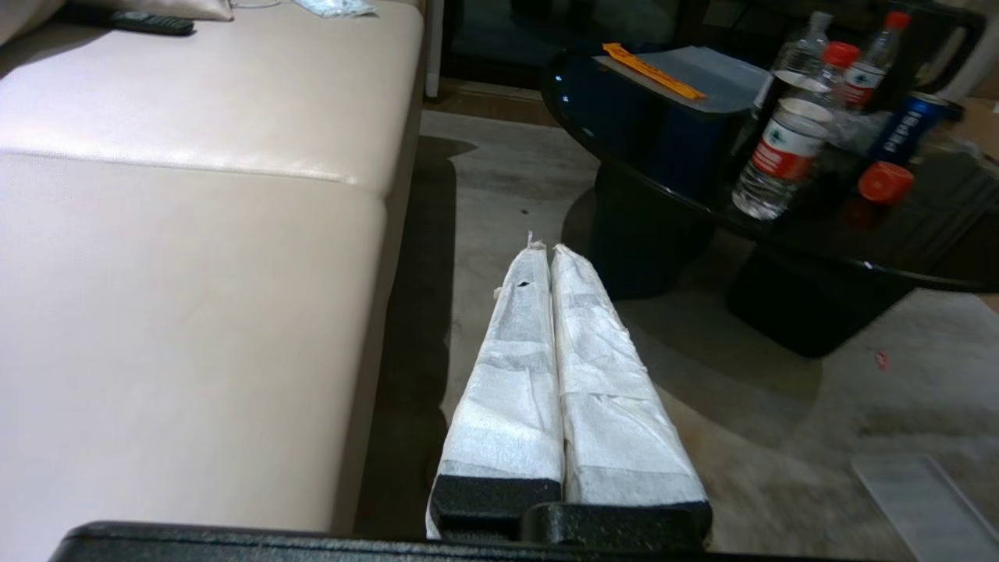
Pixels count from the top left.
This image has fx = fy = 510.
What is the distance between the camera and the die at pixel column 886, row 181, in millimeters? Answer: 745
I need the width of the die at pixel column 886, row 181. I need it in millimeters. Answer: 64
